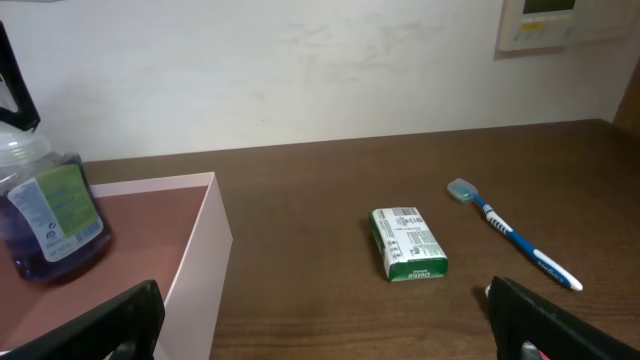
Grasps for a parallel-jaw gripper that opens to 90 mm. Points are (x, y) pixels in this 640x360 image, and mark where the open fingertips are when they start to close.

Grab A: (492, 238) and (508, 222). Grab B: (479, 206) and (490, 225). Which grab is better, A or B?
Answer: A

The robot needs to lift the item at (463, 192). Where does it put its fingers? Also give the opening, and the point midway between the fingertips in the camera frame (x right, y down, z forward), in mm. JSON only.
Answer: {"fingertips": [[479, 231], [513, 223]], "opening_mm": 44, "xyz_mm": [205, 55, 368]}

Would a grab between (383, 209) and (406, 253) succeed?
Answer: No

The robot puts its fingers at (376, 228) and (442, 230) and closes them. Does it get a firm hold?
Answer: No

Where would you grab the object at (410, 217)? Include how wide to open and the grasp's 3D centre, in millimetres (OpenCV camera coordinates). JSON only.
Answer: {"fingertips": [[359, 239], [439, 239]], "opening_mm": 86, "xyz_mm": [90, 67, 356]}

